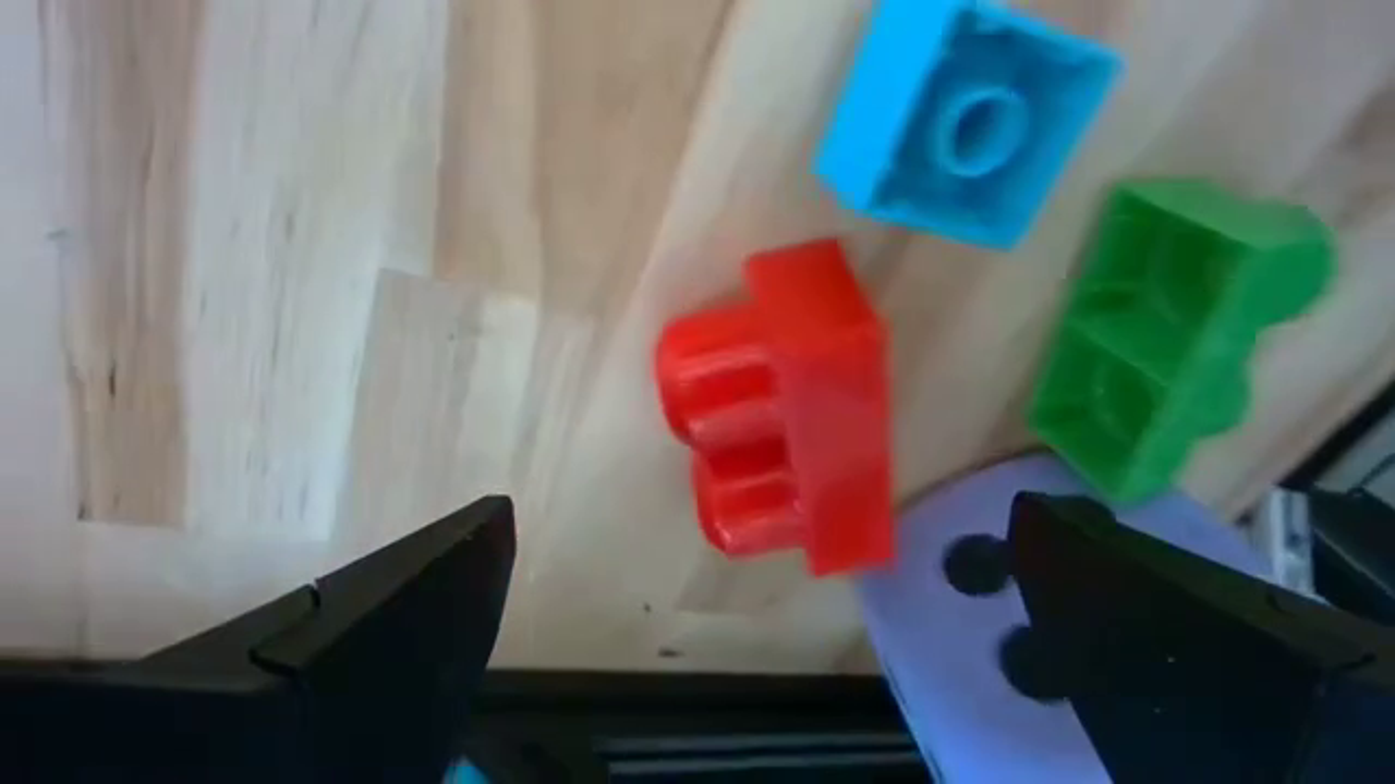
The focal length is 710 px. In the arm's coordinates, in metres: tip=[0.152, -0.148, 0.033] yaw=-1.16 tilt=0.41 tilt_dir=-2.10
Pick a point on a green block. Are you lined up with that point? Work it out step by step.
Green block: pixel (1208, 264)
Where the gripper would land: (732, 436)
Offset right in the image ≈ 0.090 m
Offset up in the image ≈ 0.022 m
Image right, in the arm's axes = (cos(yaw), sin(yaw)) = (cos(-1.16), sin(-1.16)) = (0.399, -0.917)
Image up, in the arm's axes = (-sin(yaw), cos(yaw)) = (0.917, 0.399)
Move = offset right * image right + offset up * image up = 0.090 * (0.399, -0.917) + 0.022 * (0.917, 0.399) = (0.056, -0.074) m
New position = tip + move = (0.152, -0.148) + (0.056, -0.074) = (0.208, -0.222) m
Length of the move = sqrt(0.056^2 + (-0.074)^2) = 0.093 m
Lined up (within 0.02 m)? 0.093 >= 0.02, so no
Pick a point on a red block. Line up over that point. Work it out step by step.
Red block: pixel (768, 362)
Where the gripper would land: (732, 436)
Offset right in the image ≈ 0.005 m
Offset up in the image ≈ 0.015 m
Image right, in the arm's axes = (cos(yaw), sin(yaw)) = (cos(-1.16), sin(-1.16)) = (0.399, -0.917)
Image up, in the arm's axes = (-sin(yaw), cos(yaw)) = (0.917, 0.399)
Move = offset right * image right + offset up * image up = 0.005 * (0.399, -0.917) + 0.015 * (0.917, 0.399) = (0.016, 0.001) m
New position = tip + move = (0.152, -0.148) + (0.016, 0.001) = (0.168, -0.147) m
Length of the move = sqrt(0.016^2 + 0.001^2) = 0.016 m
Lined up before moving (within 0.02 m)? 0.016 < 0.02, so yes
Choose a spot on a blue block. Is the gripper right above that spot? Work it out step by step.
Blue block: pixel (975, 88)
Where the gripper would land: (732, 436)
Offset right in the image ≈ 0.036 m
Offset up in the image ≈ 0.055 m
Image right, in the arm's axes = (cos(yaw), sin(yaw)) = (cos(-1.16), sin(-1.16)) = (0.399, -0.917)
Image up, in the arm's axes = (-sin(yaw), cos(yaw)) = (0.917, 0.399)
Move = offset right * image right + offset up * image up = 0.036 * (0.399, -0.917) + 0.055 * (0.917, 0.399) = (0.065, -0.011) m
New position = tip + move = (0.152, -0.148) + (0.065, -0.011) = (0.217, -0.159) m
Length of the move = sqrt(0.065^2 + (-0.011)^2) = 0.066 m
Lined up (within 0.02 m)? 0.066 >= 0.02, so no
